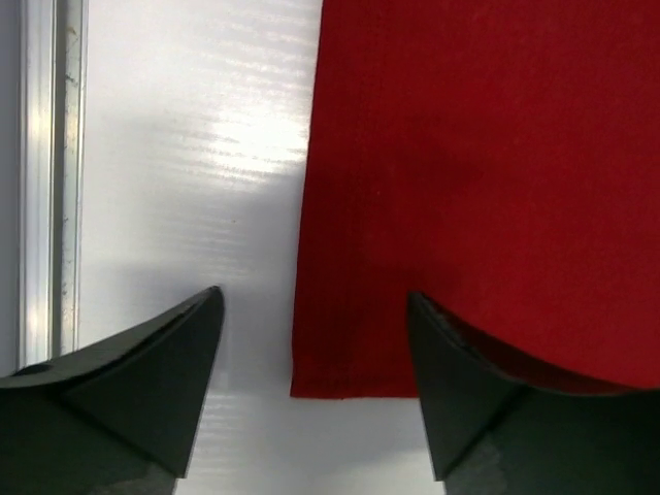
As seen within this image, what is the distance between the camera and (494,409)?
7.1 cm

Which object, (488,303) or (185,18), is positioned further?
(488,303)

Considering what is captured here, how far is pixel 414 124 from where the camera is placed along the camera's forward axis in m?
0.149

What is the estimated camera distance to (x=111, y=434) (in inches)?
2.94

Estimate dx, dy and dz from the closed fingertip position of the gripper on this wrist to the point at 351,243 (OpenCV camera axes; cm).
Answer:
(1.4, -2.0, 0.3)

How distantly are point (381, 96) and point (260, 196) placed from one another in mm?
57

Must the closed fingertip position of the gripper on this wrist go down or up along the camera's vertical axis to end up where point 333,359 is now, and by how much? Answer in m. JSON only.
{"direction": "down", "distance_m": 0.025}

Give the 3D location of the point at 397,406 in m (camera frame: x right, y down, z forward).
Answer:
(0.028, 0.064, 0.165)

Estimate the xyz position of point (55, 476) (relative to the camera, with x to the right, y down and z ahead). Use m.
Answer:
(-0.044, 0.036, 0.064)

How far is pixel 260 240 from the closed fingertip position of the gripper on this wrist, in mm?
29

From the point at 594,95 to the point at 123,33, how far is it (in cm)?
17.5

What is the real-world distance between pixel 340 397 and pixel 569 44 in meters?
0.161

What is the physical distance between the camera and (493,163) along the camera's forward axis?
155mm

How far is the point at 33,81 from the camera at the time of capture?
148mm

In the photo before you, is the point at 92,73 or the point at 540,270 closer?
the point at 92,73

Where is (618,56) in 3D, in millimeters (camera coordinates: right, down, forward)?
(111, -74, 153)

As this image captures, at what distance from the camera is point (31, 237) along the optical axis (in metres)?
0.158

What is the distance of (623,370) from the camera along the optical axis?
0.172 metres

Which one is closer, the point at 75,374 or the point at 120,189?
the point at 75,374

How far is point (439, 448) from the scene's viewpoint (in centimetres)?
10.6

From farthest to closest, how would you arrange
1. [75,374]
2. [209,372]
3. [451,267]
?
[451,267]
[209,372]
[75,374]

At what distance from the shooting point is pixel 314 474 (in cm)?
16.6

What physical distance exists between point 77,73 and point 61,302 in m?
0.091

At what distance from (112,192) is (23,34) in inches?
2.65

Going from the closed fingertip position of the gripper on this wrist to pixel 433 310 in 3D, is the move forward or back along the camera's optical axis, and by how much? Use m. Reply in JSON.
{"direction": "back", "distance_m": 0.030}

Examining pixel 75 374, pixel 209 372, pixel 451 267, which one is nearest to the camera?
pixel 75 374

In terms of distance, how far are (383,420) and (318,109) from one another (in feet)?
0.410
